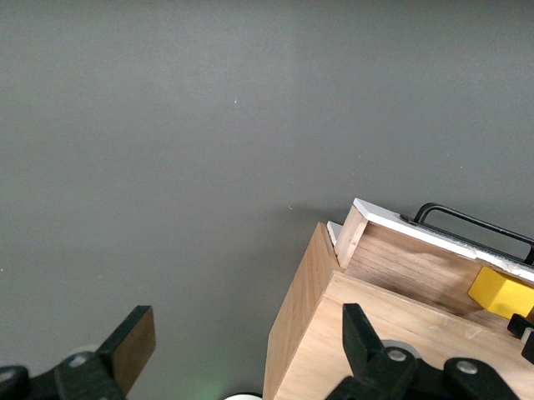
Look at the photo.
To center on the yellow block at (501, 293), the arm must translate right.
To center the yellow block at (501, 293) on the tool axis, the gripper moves 30 centimeters to the right and 7 centimeters down.
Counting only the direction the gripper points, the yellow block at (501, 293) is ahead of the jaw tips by 24 centimeters.
